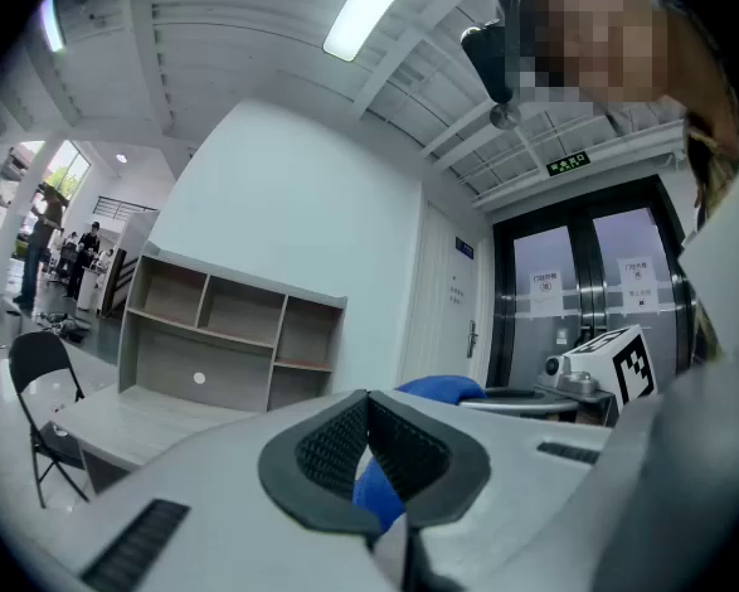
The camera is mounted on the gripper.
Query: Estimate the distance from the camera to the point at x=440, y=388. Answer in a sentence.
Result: The distance from the camera to the point at x=440, y=388 comes out to 0.13 metres.
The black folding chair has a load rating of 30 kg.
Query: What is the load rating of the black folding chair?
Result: 30 kg
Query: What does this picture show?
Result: A fisheye view past a dark gripper shows an indoor space with a wooden desk with shelves, a folding chair, a white door, dark-framed glass doors and a few people in the background.
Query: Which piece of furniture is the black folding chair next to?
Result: The black folding chair is next to the desk with shelves.
